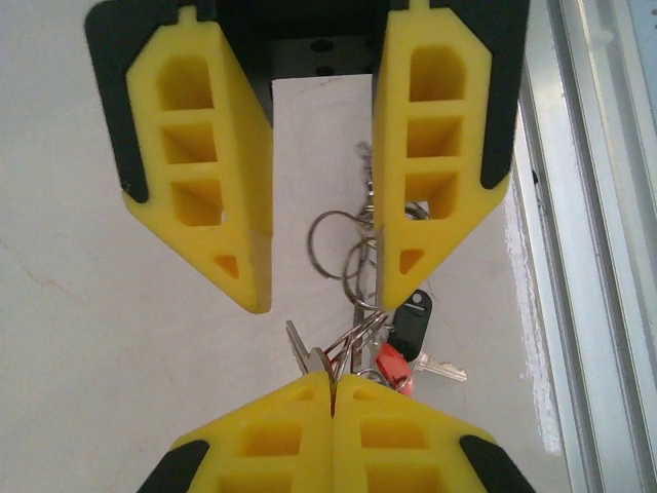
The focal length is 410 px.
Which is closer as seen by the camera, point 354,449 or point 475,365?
point 354,449

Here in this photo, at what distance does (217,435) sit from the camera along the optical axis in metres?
0.065

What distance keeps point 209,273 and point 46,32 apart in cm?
37.0

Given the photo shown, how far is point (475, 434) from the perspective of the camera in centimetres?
6.4

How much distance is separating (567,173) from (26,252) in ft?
1.311

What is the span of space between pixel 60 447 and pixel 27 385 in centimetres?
5.3

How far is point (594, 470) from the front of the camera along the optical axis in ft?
0.790

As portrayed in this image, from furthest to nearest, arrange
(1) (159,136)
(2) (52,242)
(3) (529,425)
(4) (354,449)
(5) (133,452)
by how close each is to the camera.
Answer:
(2) (52,242)
(5) (133,452)
(3) (529,425)
(1) (159,136)
(4) (354,449)

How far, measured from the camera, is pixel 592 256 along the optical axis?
0.254 metres

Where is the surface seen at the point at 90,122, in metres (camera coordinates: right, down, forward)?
(-0.189, -0.098, 0.317)

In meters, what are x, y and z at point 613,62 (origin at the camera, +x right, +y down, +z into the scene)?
(0.189, -0.122, 0.265)

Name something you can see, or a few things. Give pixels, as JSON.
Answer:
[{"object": "keyring", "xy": [331, 243]}, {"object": "keys", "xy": [399, 362]}]

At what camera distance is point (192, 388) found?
28.1 cm

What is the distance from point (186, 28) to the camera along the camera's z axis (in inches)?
2.98

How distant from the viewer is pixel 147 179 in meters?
0.083

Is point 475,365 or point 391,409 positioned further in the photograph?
point 475,365

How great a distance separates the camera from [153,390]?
28.5 centimetres

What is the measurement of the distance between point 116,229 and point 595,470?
359 millimetres
